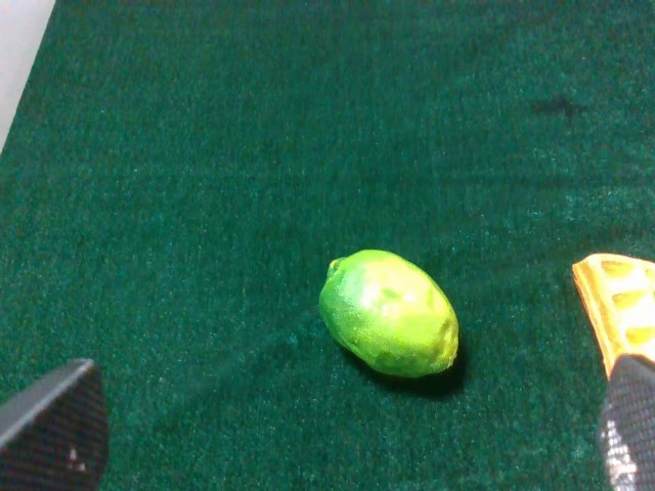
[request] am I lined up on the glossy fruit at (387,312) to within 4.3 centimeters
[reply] nope
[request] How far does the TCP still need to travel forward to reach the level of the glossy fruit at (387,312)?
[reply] approximately 18.9 centimeters
